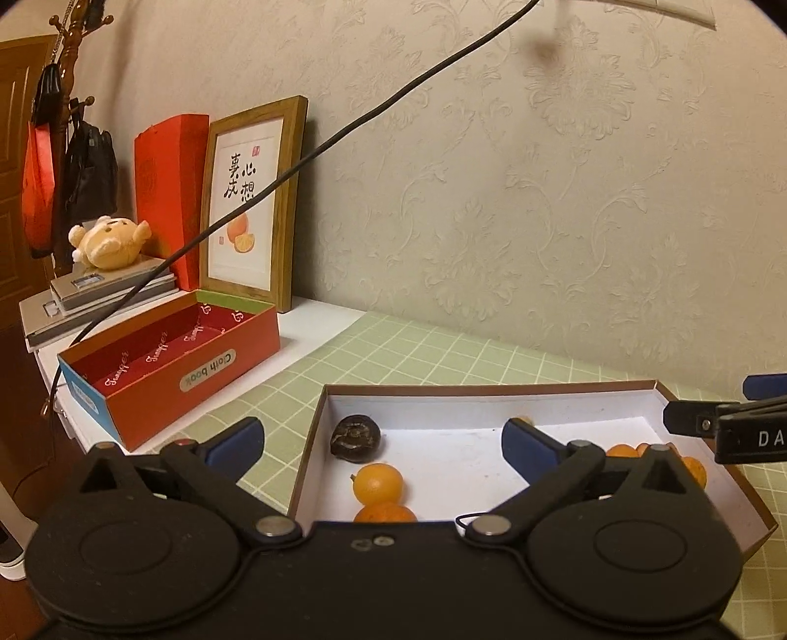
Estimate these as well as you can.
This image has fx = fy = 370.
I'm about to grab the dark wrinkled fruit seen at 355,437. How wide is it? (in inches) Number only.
1.5
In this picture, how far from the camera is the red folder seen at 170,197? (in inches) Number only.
23.9
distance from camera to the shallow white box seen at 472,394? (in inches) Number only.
11.7
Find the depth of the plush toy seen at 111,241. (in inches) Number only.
22.2
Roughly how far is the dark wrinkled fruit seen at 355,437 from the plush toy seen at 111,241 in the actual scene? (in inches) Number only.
25.8
